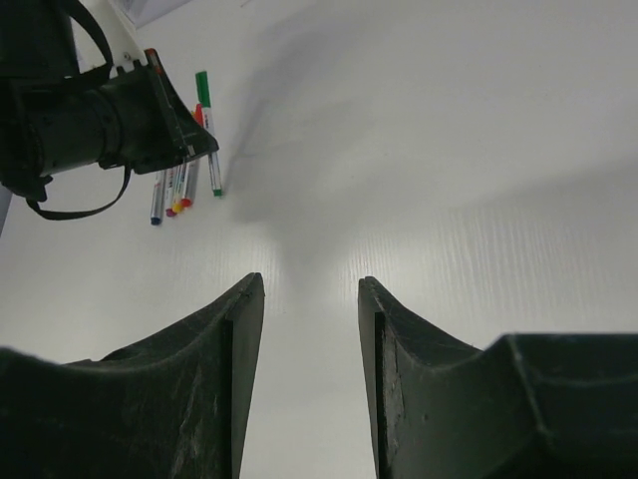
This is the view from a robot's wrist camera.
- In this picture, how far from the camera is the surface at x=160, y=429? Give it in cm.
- 6.1 cm
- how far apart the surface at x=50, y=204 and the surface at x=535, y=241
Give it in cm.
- 67.9 cm
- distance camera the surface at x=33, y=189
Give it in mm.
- 263 mm
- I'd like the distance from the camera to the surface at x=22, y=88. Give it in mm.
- 241 mm
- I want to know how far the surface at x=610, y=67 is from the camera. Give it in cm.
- 30.5 cm
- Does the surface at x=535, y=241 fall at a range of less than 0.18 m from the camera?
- no
